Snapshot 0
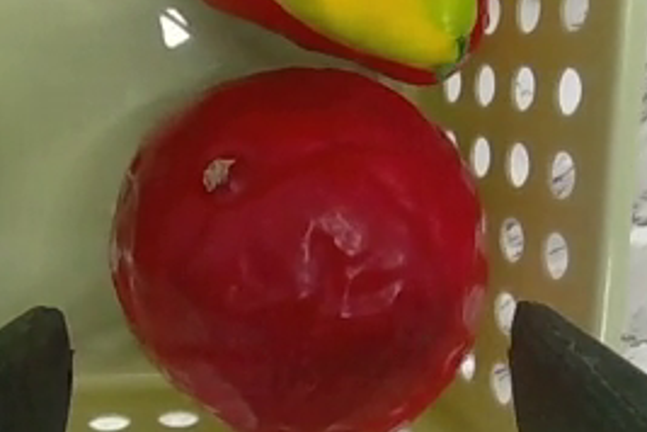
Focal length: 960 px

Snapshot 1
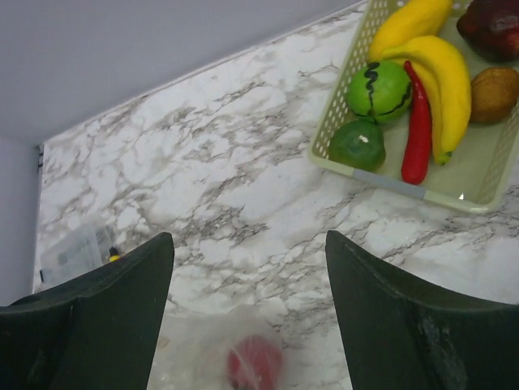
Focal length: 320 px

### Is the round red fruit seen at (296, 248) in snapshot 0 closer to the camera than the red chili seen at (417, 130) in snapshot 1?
yes

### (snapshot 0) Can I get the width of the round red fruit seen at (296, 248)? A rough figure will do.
~0.07 meters

